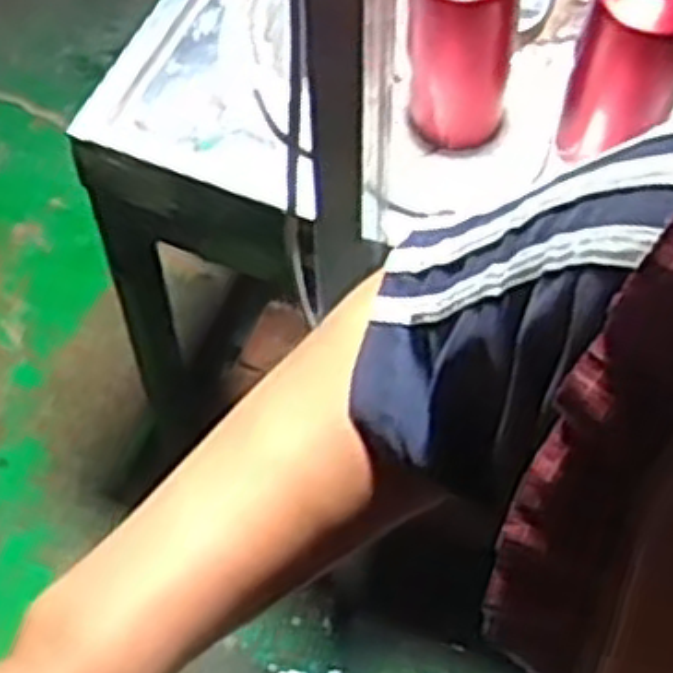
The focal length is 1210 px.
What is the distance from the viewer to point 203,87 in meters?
0.988

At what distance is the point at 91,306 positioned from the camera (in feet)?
5.563

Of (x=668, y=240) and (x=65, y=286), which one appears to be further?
(x=65, y=286)

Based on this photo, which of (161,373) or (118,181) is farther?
(161,373)

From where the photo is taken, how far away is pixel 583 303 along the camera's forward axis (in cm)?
28.4

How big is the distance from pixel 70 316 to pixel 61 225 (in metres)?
0.140

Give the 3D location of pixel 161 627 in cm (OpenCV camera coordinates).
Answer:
(-5.8, 9.7, 40.9)

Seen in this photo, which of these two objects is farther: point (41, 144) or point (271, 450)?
point (41, 144)

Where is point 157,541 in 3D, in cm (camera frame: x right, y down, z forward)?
(-6.2, 7.0, 42.2)

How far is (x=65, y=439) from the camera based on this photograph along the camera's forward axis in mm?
1587

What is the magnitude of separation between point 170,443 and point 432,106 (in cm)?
61.3

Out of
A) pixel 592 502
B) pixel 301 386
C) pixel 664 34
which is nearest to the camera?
pixel 592 502

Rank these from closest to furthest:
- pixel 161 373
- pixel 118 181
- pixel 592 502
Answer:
pixel 592 502 → pixel 118 181 → pixel 161 373

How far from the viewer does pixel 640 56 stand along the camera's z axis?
81.9 cm

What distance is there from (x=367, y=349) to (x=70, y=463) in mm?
1198

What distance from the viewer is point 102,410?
5.291ft

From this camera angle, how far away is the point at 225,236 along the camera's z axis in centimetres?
98.9

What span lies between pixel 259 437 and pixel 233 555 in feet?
0.142

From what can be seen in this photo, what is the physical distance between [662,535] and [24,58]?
1.758 metres

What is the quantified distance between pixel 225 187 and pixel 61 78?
1.036 meters

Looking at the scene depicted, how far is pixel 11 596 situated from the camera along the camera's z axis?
143.2cm

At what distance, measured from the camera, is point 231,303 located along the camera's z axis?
1.366m

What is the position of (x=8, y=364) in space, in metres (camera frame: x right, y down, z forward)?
(-0.439, 0.037, 1.612)
